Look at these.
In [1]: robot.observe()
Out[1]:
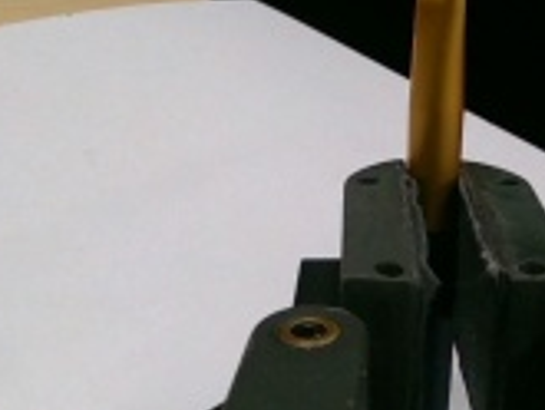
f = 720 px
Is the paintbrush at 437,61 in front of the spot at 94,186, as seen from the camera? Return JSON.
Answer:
{"value": true}
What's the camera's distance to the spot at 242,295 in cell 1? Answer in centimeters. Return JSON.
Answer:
{"value_cm": 32.4}
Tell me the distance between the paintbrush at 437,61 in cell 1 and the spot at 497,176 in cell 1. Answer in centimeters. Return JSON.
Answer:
{"value_cm": 2.1}
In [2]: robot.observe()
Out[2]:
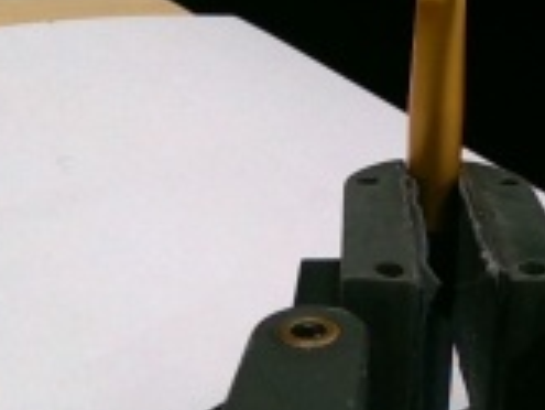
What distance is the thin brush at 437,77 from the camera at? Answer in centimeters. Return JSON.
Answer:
{"value_cm": 10.1}
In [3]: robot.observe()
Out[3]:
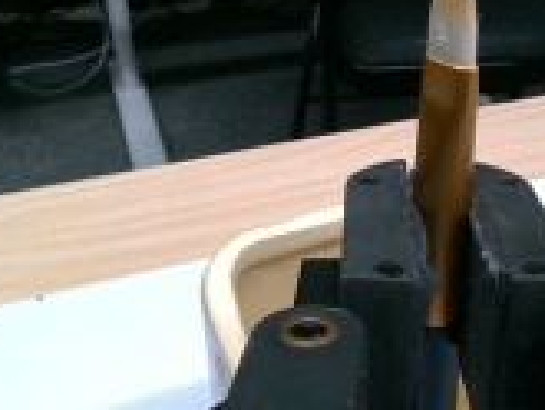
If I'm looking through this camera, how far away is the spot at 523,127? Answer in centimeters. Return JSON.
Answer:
{"value_cm": 42.7}
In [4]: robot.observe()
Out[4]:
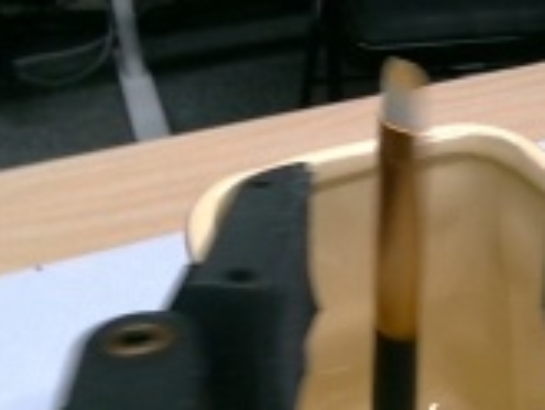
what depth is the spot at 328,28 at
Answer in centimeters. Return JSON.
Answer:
{"value_cm": 104.6}
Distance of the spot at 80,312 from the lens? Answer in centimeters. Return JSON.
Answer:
{"value_cm": 27.9}
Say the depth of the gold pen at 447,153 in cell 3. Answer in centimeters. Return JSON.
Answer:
{"value_cm": 9.7}
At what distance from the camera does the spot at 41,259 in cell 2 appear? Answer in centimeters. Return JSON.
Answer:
{"value_cm": 31.9}
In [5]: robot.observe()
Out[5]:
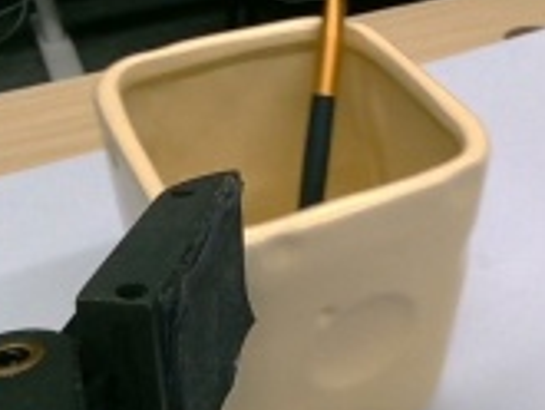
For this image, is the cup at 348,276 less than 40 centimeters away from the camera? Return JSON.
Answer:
{"value": true}
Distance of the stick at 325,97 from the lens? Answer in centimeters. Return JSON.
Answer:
{"value_cm": 20.7}
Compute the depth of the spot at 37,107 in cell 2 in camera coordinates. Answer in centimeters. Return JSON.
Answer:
{"value_cm": 42.2}
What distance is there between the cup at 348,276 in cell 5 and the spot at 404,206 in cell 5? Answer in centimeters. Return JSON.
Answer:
{"value_cm": 2.1}
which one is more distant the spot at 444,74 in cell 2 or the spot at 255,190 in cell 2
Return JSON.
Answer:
{"value": "spot at 255,190 in cell 2"}
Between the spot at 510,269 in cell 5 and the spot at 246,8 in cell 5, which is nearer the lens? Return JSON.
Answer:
{"value": "spot at 510,269 in cell 5"}
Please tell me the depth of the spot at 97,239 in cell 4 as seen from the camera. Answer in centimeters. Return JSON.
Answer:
{"value_cm": 34.1}
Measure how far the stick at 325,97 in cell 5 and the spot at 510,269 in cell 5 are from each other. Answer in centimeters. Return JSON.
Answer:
{"value_cm": 12.5}
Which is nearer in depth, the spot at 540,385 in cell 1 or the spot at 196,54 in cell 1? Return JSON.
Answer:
{"value": "spot at 540,385 in cell 1"}
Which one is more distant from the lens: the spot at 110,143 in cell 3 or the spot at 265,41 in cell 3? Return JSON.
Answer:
{"value": "spot at 265,41 in cell 3"}
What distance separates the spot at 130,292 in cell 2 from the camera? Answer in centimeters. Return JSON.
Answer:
{"value_cm": 31.7}
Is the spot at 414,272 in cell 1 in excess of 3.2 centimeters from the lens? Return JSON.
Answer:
{"value": true}
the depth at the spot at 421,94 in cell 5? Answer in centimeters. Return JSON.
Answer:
{"value_cm": 18.8}
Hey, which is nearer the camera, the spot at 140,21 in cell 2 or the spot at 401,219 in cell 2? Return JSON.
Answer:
{"value": "spot at 401,219 in cell 2"}
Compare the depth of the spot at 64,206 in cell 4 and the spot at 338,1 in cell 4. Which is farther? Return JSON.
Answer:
{"value": "spot at 338,1 in cell 4"}
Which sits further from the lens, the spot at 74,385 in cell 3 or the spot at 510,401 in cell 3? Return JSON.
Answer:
{"value": "spot at 74,385 in cell 3"}
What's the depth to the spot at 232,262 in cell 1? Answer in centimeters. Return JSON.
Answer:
{"value_cm": 34.2}
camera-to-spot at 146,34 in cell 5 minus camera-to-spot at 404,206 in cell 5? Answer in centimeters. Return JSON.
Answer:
{"value_cm": 160.2}
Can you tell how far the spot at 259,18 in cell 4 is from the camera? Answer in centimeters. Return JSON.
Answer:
{"value_cm": 197.1}
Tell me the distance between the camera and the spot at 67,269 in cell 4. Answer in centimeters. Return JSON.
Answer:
{"value_cm": 29.9}
